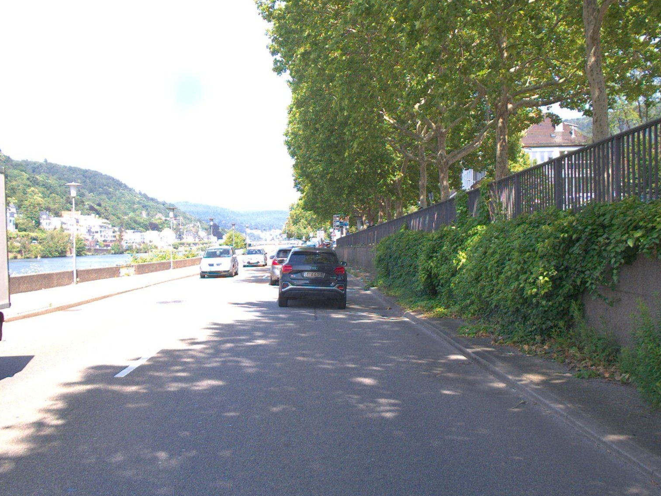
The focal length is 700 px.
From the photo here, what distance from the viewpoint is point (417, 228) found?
2359 centimetres

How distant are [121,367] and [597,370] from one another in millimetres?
5773

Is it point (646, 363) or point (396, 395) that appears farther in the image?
point (396, 395)

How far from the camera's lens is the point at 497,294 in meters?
11.1

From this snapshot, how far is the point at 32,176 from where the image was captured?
8.97 metres

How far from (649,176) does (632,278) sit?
3.56ft

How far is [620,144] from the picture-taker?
8408 millimetres

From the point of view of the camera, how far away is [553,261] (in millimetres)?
8767

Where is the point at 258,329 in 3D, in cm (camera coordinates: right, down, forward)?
(-136, 146, 1332)

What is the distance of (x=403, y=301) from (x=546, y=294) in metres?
9.25

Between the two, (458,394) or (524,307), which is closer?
(458,394)

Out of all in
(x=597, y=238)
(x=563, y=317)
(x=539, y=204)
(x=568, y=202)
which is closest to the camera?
(x=597, y=238)

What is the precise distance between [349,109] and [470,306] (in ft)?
51.9

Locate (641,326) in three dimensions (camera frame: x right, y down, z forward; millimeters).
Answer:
(3328, 797, 7613)

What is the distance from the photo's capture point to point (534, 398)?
7194 mm

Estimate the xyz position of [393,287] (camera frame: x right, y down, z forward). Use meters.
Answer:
(2.05, 1.22, 22.99)

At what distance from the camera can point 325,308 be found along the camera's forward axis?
18618 mm

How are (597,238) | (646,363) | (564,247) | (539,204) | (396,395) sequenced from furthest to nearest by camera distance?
1. (539,204)
2. (564,247)
3. (597,238)
4. (396,395)
5. (646,363)

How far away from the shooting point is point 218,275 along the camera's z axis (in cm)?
3773

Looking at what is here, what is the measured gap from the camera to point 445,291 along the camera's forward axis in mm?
15713

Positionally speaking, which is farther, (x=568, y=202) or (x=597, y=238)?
(x=568, y=202)

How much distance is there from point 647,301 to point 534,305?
3.42m

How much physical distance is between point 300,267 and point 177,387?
32.9ft
